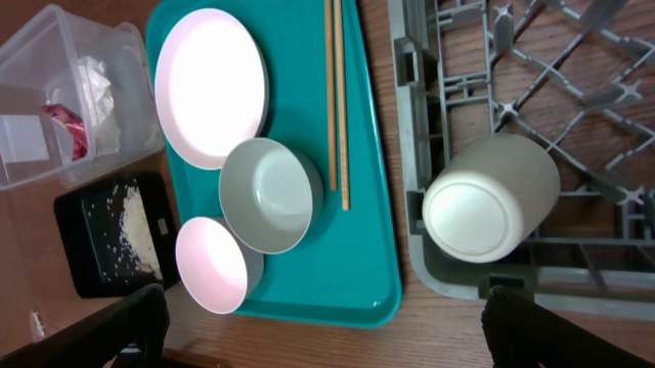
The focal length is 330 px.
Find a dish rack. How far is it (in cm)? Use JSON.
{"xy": [418, 133], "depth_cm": 21.3}
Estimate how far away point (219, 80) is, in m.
0.40
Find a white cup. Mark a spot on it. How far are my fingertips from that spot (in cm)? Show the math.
Where the fingertips would meet: pixel (323, 304), depth ≈ 9.5 cm
White cup: pixel (492, 194), depth ≈ 17.4 cm
Forward = object depth − fingertip depth = 17.4 − 9.5 = 7.9 cm
Right of the fingertips ≈ 8.9 cm
Down from the fingertips ≈ -2.9 cm
Total distance = √(forward² + right² + down²) = √(7.9² + 8.9² + (-2.9)²) = 12.2 cm
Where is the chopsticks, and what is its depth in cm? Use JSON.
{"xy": [341, 112], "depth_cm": 32.8}
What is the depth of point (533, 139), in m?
0.26
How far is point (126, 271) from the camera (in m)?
0.57
